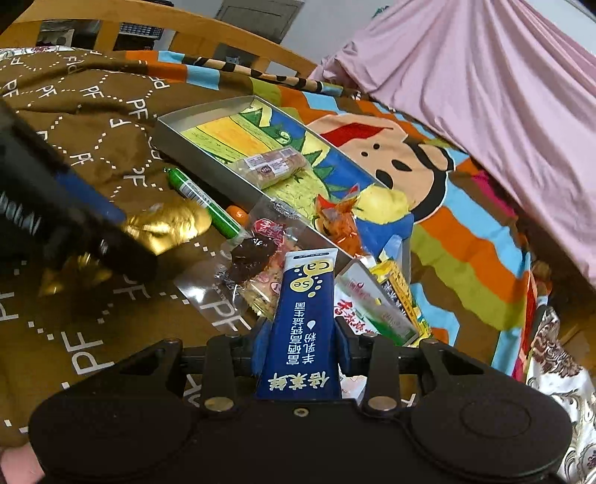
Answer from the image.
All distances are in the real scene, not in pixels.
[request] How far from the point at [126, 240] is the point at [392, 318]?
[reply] ~8.8in
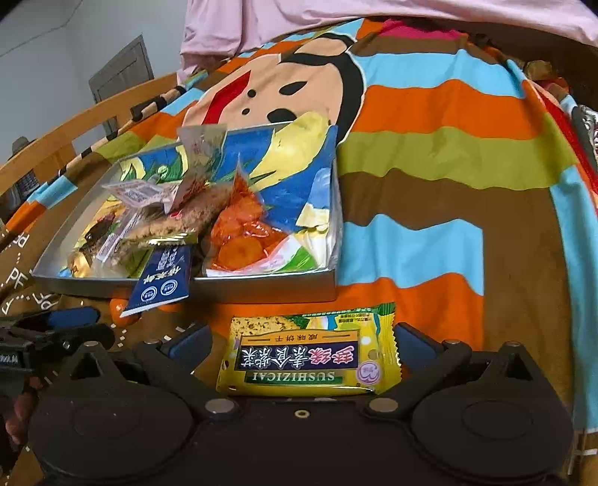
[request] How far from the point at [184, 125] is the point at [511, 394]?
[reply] ~21.0in
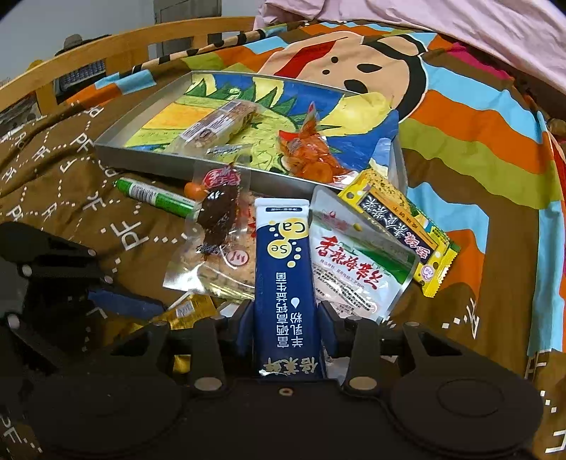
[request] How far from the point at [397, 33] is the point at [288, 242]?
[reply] ~23.2in
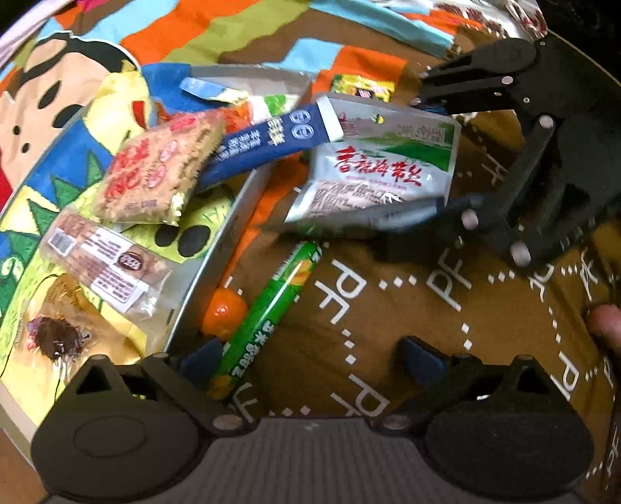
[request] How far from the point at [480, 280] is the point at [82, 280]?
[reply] ~9.2in
